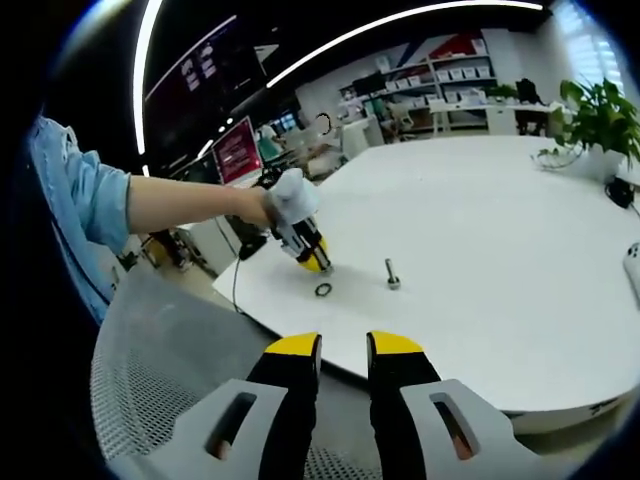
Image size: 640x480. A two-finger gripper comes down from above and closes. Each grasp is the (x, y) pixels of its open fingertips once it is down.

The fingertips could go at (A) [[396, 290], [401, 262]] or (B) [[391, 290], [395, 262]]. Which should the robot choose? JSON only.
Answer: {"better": "B", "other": "slips"}

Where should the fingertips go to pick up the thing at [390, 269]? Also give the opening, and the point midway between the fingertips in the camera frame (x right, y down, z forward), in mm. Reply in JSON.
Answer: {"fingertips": [[383, 277], [404, 273]], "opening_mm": 38, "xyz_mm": [103, 62, 354]}

